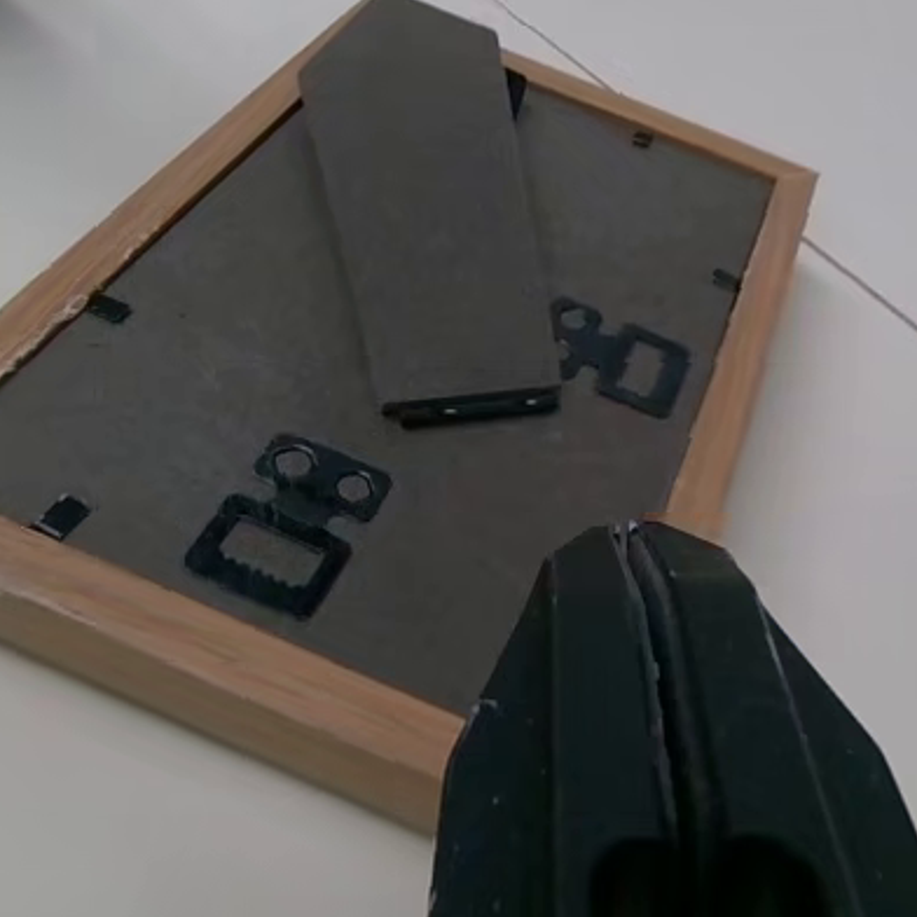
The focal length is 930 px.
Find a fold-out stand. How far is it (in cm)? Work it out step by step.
Location: (426, 216)
Edges: (330, 228), (528, 188)
Size in the image = √((528 - 330)² + (228 - 188)²) = 202 px
Real size ≈ 4.2 cm
Distance from the camera = focal length · real size / size in the image = 930 · 4.2 / 202 = 19.3 cm
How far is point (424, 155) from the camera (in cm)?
18.9
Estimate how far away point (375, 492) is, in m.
0.145
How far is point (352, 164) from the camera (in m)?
0.183
